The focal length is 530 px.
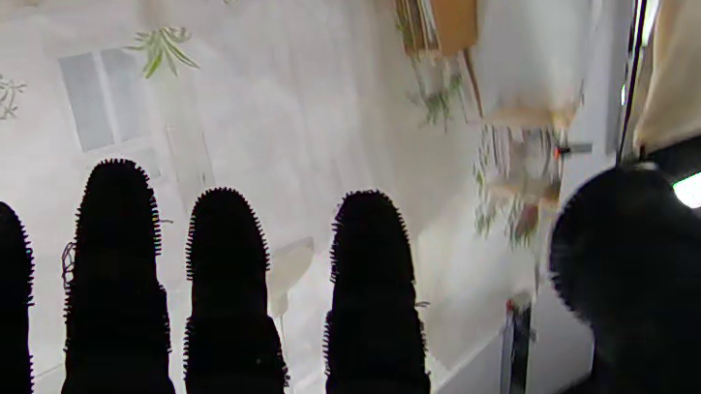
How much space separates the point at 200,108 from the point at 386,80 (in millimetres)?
350

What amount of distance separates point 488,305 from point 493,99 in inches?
18.53

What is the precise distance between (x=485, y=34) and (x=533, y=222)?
20.09 inches

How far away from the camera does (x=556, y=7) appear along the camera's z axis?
1196 millimetres

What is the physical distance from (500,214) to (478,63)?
0.330m

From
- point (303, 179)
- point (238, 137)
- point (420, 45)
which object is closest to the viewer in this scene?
point (238, 137)

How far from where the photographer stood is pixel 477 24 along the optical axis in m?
1.061

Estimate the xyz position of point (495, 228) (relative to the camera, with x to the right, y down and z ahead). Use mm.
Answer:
(289, 64, 1209)

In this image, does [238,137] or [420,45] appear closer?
[238,137]

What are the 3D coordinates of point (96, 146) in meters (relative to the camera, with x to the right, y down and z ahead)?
(-0.252, -0.050, 0.487)

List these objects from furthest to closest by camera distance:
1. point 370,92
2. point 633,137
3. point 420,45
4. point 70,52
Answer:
point 633,137, point 420,45, point 370,92, point 70,52

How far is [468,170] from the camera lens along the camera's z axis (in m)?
1.047

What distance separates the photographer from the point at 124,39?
50.0 cm

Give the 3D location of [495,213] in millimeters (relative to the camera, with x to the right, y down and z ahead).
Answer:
(285, 31, 1187)

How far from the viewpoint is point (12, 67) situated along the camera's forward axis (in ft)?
1.382

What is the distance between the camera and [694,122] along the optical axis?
97.09 inches

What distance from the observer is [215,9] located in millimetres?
582

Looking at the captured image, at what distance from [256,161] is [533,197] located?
88.3 centimetres

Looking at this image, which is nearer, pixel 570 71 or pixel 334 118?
pixel 334 118

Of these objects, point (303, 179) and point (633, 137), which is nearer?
point (303, 179)

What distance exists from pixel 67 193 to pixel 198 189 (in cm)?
15.3

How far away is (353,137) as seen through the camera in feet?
2.569

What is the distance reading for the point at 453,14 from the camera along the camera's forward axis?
98.7 cm
